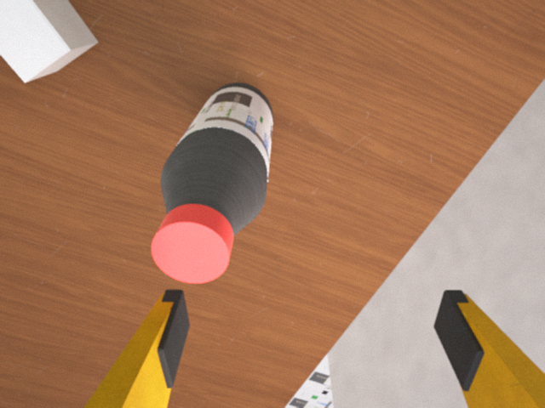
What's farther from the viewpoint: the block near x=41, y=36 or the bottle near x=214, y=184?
block
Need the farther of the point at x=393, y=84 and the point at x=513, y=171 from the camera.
point at x=513, y=171
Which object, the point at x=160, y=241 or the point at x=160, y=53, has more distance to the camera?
point at x=160, y=53
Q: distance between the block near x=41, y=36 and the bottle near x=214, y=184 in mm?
166
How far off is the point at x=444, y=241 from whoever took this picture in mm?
788
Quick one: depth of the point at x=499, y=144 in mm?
735
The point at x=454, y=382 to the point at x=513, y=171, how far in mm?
400
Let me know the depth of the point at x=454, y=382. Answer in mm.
630
